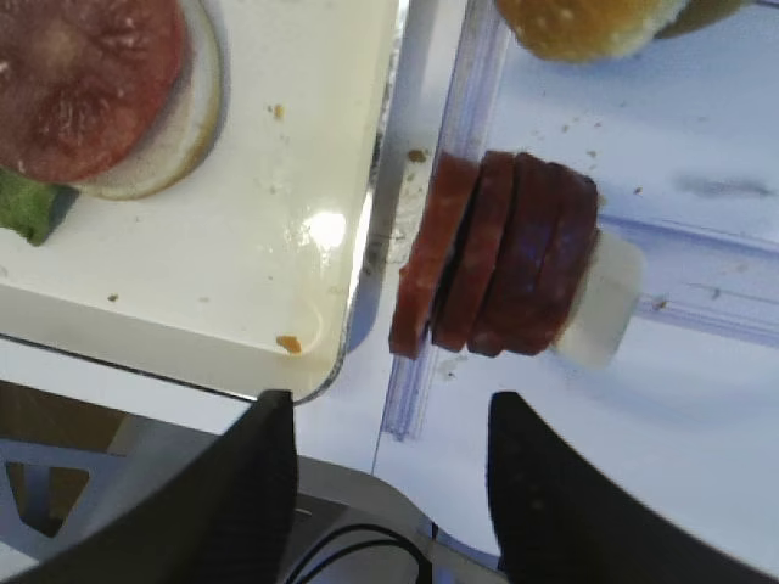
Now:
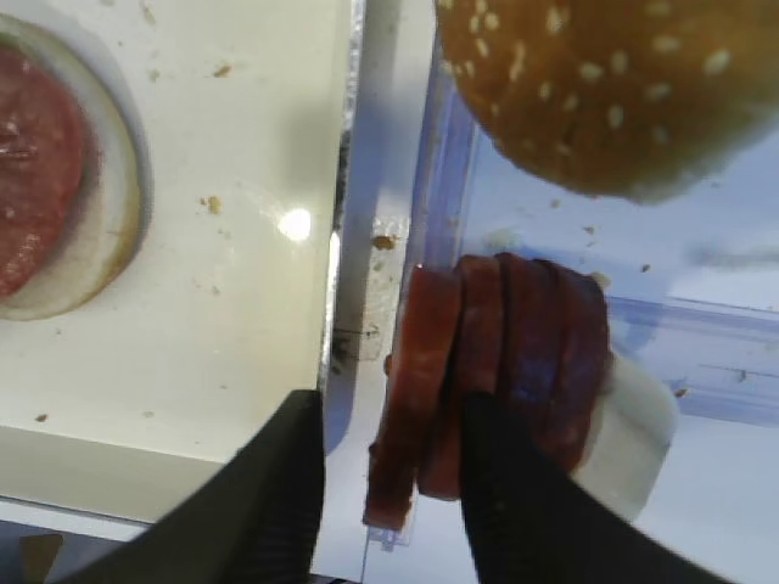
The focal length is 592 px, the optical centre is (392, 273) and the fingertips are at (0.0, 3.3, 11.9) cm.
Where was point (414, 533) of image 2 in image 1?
[423, 427]
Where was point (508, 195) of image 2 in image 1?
[525, 119]
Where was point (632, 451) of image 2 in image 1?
[608, 304]
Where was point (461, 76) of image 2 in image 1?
out of view
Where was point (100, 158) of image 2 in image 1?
[194, 58]
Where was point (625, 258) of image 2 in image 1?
[621, 181]
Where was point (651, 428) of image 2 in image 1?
[625, 285]
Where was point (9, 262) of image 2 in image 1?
[115, 136]
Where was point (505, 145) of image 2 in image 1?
[524, 31]
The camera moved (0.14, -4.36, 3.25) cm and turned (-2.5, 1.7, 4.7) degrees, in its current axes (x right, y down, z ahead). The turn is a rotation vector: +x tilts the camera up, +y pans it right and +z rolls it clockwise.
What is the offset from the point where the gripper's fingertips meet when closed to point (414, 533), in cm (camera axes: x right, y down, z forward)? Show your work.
Match in image 1: (423, 427)
Lens distortion: small
Corrected for the turn = (423, 427) rotated by (2.5, -1.7, -4.7) degrees = (417, 397)
Disparity in y = 397 - 533 = -136 px
Pixels from centre = 397 - 273 = 124 px
Depth = (focal length × move down - pixels from centre × move ahead) / disparity = (592 × (-4.36) - 124 × 3.25) / (-136) = (-2581.12 - 403) / (-136) = -2984.12 / (-136) = 21.9 cm
Right of the camera = (x - centre x) × depth / focal length = (414 - 392) × 21.9 / 592 = 0.8 cm
Down from the camera = (y - centre y) × depth / focal length = (533 - 273) × 21.9 / 592 = 9.6 cm
From the fingertips = (right, down, depth) - fingertips = (0.8, 9.6, 21.9) - (0.0, 3.3, 11.9) = (0.8, 6.3, 10.0) cm
If I closed now, would that point be between the fingertips? no
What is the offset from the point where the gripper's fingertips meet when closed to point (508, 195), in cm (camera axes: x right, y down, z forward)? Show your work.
Match in image 1: (525, 119)
Lens distortion: small
Corrected for the turn = (525, 119) rotated by (2.5, -1.7, -4.7) degrees = (494, 82)
Disparity in y = 82 - 195 = -113 px
Pixels from centre = 82 - 273 = -191 px
Depth = (focal length × move down - pixels from centre × move ahead) / disparity = (592 × (-4.36) - (-191) × 3.25) / (-113) = (-2581.12 - (-620.75)) / (-113) = -1960.37 / (-113) = 17.3 cm
Right of the camera = (x - centre x) × depth / focal length = (508 - 392) × 17.3 / 592 = 3.4 cm
Down from the camera = (y - centre y) × depth / focal length = (195 - 273) × 17.3 / 592 = -2.3 cm
From the fingertips = (right, down, depth) - fingertips = (3.4, -2.3, 17.3) - (0.0, 3.3, 11.9) = (3.4, -5.6, 5.4) cm
If I closed now, would that point be between the fingertips? no
